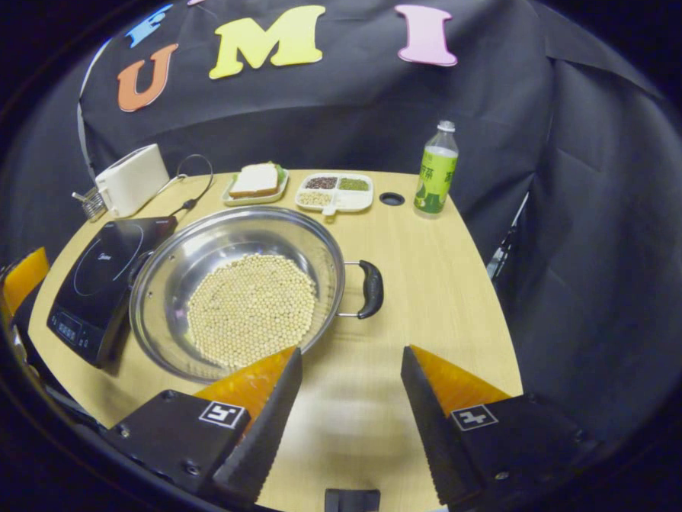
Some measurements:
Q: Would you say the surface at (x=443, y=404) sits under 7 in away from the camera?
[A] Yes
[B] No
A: [A]
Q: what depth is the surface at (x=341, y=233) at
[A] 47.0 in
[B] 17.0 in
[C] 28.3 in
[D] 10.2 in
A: [B]
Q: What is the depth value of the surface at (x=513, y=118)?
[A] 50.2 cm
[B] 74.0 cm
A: [A]
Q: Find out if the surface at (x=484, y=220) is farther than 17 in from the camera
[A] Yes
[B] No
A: [A]
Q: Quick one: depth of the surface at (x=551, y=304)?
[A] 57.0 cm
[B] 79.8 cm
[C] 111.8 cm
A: [A]
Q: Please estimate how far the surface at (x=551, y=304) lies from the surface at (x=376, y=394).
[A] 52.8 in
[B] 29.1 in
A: [B]
